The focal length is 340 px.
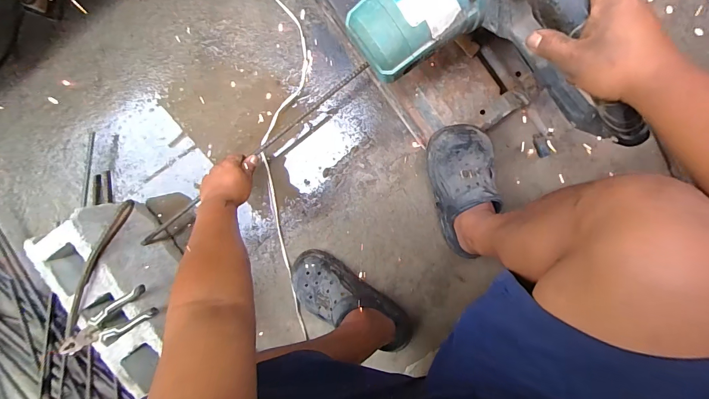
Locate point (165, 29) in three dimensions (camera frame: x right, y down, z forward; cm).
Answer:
(-40.5, -36.4, 72.9)

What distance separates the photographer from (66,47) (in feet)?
2.495

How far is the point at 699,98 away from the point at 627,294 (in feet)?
0.542

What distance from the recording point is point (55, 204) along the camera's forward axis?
820 millimetres

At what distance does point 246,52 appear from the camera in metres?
0.723

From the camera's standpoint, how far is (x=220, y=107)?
729 millimetres

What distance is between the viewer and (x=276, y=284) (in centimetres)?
77.3

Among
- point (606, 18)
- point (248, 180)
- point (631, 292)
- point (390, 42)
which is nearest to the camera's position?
point (631, 292)

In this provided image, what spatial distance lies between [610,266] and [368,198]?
51.5cm

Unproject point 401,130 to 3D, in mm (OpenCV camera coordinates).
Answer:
(99, -145, 716)

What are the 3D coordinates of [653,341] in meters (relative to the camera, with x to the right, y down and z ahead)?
(0.203, 0.096, 0.231)

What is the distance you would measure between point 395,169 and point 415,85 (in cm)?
17.6

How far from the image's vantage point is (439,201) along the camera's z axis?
26.62 inches

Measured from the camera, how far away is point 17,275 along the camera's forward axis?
795 millimetres

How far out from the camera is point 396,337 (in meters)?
0.725

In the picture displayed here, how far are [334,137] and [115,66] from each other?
0.512 m

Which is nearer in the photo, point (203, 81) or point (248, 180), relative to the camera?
point (248, 180)

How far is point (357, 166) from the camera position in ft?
2.395

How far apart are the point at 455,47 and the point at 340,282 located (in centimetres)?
50.4

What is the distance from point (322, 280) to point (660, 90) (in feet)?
1.939

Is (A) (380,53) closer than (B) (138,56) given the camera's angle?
Yes

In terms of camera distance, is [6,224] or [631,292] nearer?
[631,292]

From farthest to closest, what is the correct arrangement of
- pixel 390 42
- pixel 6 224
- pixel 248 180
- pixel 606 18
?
pixel 6 224 → pixel 248 180 → pixel 390 42 → pixel 606 18
